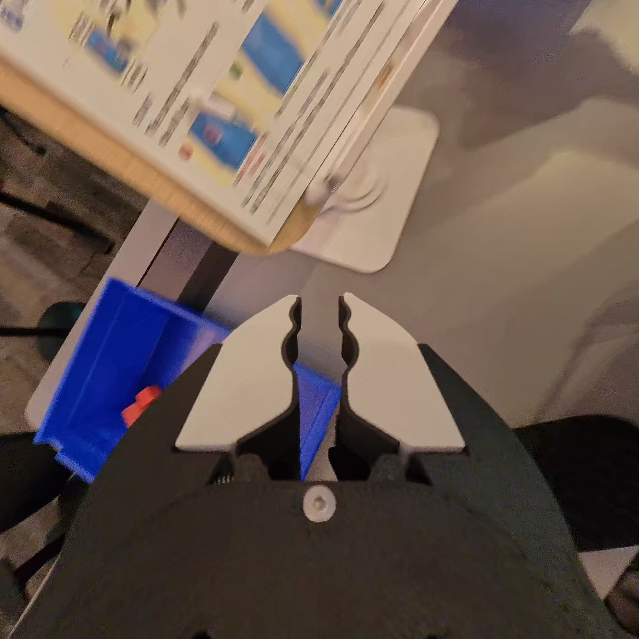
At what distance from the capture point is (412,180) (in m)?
0.352

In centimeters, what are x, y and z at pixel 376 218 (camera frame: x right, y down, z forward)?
(7.6, -13.4, 35.7)

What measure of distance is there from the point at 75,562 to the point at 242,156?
0.195 meters

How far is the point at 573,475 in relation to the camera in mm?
283

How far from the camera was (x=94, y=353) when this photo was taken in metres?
0.327

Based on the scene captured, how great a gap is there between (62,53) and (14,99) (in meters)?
0.031

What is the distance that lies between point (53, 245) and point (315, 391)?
2219mm

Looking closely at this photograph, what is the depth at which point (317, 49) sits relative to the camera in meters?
0.173

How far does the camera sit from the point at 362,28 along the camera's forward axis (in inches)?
7.10

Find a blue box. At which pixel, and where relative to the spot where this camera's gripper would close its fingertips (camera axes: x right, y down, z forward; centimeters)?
(104,363), offset (-27.7, 6.7, 20.1)

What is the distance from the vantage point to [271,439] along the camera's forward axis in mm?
68

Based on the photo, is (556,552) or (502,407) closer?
(556,552)

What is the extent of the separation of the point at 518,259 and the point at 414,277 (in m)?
0.122

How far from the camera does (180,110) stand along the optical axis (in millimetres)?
153

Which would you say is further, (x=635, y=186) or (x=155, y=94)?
(x=635, y=186)

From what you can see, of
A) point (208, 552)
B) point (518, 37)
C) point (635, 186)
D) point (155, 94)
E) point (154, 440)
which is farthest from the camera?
point (518, 37)

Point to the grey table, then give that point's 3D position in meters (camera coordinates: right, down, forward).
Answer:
(449, 311), at (0.162, -0.010, 0.334)

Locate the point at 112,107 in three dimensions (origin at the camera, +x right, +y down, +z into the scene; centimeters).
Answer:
(-10.8, -11.1, 14.0)

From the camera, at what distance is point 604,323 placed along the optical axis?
0.302m
